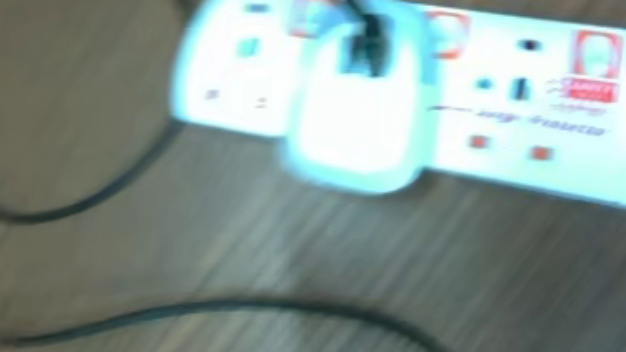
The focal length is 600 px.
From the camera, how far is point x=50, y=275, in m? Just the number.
0.285

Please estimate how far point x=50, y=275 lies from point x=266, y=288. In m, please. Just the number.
0.112

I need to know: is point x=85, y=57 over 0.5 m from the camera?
no

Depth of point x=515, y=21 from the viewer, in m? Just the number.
0.239

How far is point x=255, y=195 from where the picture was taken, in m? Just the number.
0.271

